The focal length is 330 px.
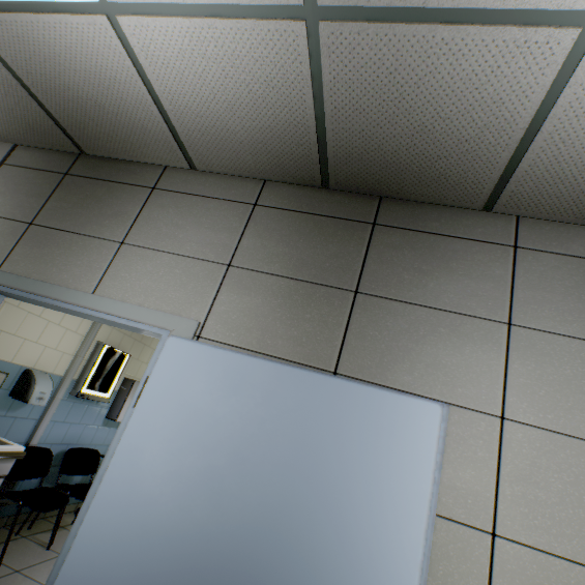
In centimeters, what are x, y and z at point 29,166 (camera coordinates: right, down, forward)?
(-215, -103, 284)

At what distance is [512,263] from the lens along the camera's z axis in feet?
6.03

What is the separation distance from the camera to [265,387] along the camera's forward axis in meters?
1.59

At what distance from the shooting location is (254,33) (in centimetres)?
153

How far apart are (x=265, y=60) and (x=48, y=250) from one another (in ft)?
6.39

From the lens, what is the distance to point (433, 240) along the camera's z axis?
198 centimetres

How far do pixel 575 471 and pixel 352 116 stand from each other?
1950 millimetres

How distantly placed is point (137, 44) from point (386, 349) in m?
2.01

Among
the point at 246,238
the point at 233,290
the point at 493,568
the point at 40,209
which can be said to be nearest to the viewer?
the point at 493,568

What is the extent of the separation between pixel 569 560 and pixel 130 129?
10.8ft

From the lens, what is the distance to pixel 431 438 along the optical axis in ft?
4.34

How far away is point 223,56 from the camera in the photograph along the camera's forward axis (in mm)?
1668

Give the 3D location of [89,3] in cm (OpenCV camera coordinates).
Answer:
(-96, -136, 167)

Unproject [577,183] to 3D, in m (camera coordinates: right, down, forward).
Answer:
(1.44, -0.54, 1.65)

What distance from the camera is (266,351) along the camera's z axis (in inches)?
72.1

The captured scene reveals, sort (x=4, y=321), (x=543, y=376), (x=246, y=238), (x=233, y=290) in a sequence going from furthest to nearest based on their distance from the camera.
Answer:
(x=4, y=321) > (x=246, y=238) > (x=233, y=290) > (x=543, y=376)

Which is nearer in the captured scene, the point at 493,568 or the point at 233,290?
the point at 493,568

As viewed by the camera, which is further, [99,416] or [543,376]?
[99,416]

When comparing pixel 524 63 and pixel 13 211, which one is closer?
pixel 524 63

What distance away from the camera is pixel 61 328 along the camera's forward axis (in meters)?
3.77

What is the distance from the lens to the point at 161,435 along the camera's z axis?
5.26 ft

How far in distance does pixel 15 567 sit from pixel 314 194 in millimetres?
4104

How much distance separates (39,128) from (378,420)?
10.4ft
